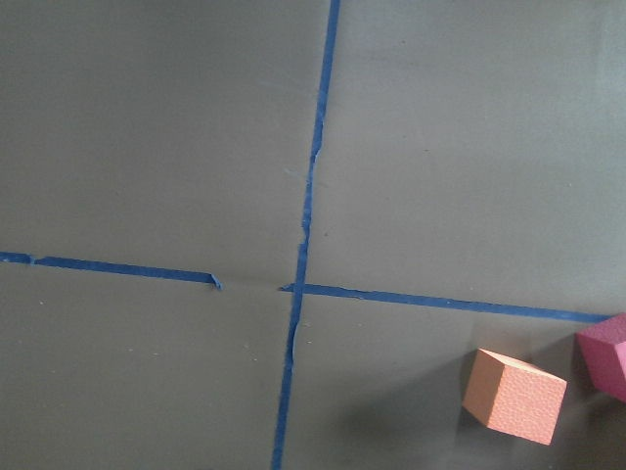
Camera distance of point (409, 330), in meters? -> roughly 0.465 m
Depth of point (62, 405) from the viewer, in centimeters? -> roughly 45.0 cm
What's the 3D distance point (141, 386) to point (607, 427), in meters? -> roughly 0.484 m
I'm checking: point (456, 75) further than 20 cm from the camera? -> yes
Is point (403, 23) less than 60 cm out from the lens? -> yes
